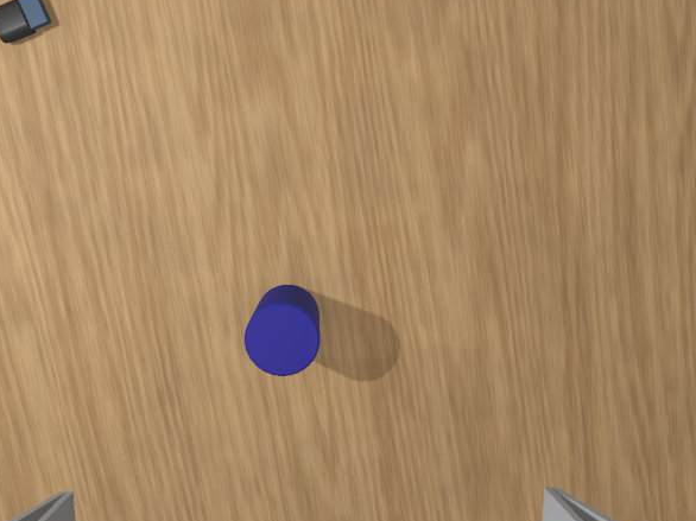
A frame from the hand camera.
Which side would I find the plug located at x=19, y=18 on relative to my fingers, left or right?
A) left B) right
A
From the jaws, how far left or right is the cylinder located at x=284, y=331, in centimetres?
left by 1.8cm
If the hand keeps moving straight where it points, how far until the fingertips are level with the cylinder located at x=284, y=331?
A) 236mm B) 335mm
A
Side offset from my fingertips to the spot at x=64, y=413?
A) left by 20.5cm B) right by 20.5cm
A
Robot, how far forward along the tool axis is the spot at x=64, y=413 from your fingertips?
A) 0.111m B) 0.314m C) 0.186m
B
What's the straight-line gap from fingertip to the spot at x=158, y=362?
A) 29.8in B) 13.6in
B
